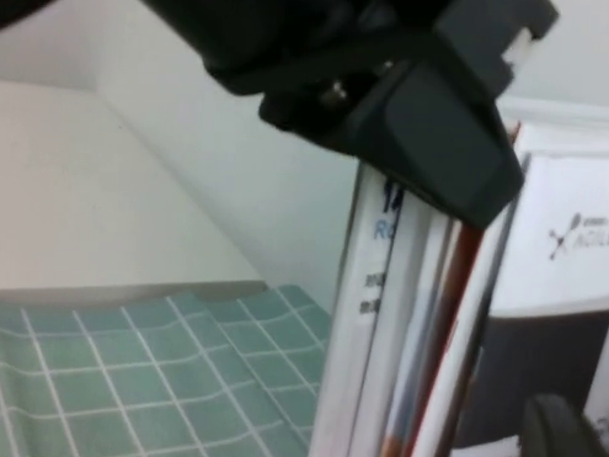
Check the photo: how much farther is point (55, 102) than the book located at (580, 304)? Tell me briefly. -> The extra depth of point (55, 102) over the book located at (580, 304) is 93.4 cm.
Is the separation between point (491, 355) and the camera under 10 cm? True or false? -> False.
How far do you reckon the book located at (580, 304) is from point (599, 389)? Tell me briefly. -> The direct distance between the book located at (580, 304) and point (599, 389) works out to 5.3 cm.
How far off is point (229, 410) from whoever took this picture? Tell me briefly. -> From the lens, point (229, 410) is about 54.7 cm away.
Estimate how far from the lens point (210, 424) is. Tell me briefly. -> The range from the camera to point (210, 424) is 52.7 cm.
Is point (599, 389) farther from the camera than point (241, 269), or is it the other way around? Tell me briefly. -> Measured from the camera, the farther of point (599, 389) and point (241, 269) is point (241, 269).
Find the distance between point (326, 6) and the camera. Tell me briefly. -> Point (326, 6) sits 17.4 cm from the camera.
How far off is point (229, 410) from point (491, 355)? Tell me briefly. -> A straight line from point (491, 355) to point (229, 410) would be 34.2 cm long.
